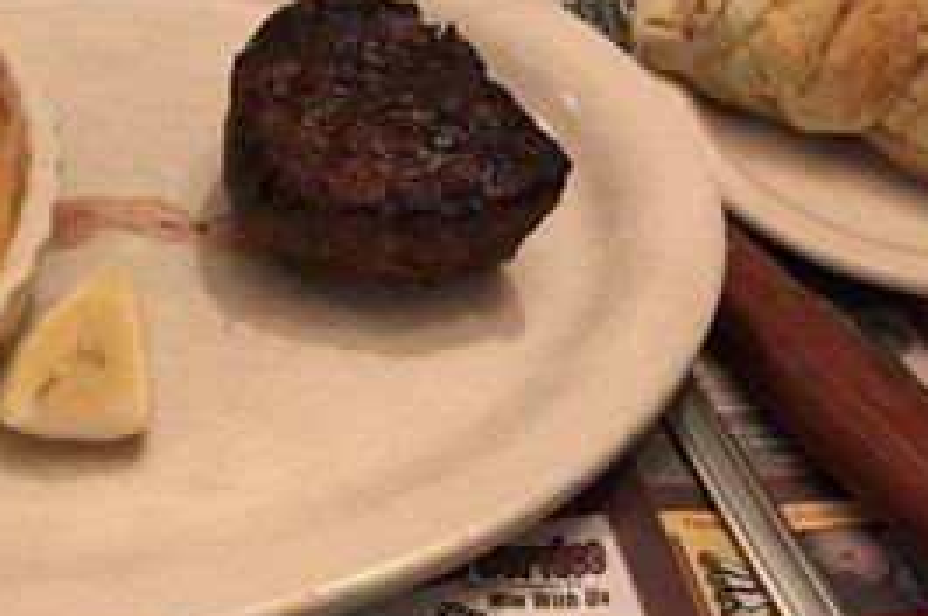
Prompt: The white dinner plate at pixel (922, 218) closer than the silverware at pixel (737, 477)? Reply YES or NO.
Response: NO

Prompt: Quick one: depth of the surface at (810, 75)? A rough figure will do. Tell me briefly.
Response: Maybe 61 cm.

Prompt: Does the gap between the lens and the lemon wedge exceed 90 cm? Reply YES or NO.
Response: NO

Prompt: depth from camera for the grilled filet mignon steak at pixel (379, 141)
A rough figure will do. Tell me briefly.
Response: Roughly 55 cm from the viewpoint.

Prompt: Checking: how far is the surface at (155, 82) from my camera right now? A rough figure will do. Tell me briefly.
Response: Depth: 62 cm.

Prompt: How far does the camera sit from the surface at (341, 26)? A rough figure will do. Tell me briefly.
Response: The surface at (341, 26) sits about 58 cm away.

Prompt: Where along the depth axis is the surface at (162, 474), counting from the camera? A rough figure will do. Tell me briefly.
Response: The camera is 52 cm from the surface at (162, 474).

